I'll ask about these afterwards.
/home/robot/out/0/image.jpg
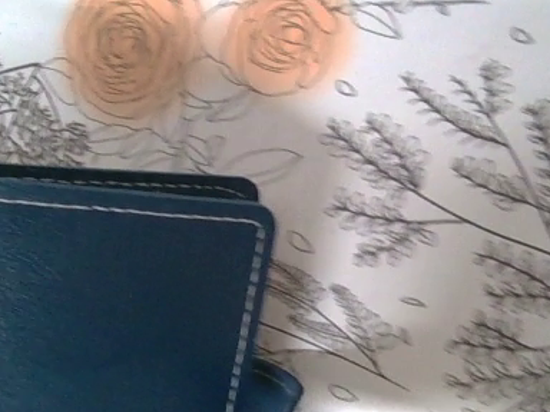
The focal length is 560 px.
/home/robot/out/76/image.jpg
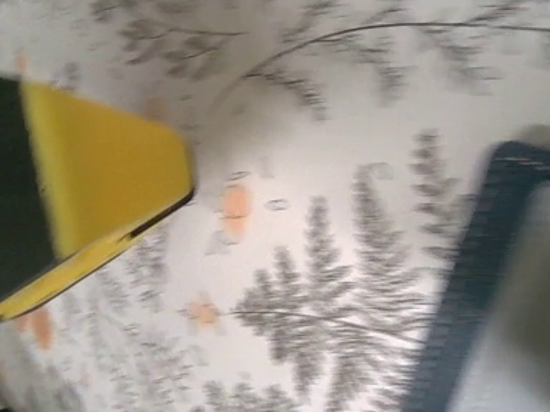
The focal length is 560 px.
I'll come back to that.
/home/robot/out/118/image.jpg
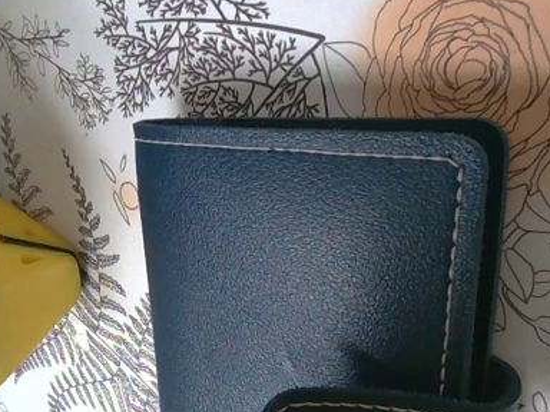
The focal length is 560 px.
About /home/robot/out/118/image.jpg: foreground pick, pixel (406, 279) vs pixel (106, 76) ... pixel (406, 279)
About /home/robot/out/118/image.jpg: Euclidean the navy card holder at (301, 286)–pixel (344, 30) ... 2 inches
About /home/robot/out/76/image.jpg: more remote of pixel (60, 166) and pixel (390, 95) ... pixel (390, 95)
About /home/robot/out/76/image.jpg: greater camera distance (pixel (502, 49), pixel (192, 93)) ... pixel (192, 93)
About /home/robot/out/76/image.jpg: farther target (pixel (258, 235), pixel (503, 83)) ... pixel (258, 235)
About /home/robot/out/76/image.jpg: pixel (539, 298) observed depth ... 5 inches
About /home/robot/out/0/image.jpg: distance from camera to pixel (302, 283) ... 5 inches
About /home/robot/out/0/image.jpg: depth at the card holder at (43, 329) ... 4 inches
